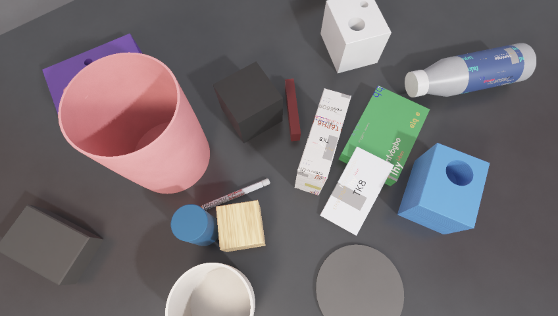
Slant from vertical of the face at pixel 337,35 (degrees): 0°
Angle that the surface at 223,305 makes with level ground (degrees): 0°
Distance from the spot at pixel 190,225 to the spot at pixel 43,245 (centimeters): 16 cm
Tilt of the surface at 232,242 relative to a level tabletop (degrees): 0°
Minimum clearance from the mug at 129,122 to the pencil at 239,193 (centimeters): 3 cm
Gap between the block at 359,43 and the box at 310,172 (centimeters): 7 cm
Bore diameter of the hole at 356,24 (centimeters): 2 cm
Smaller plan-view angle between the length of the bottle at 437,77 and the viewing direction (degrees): 78°
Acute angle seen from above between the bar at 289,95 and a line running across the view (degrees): 85°
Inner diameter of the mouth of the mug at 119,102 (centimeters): 9 cm
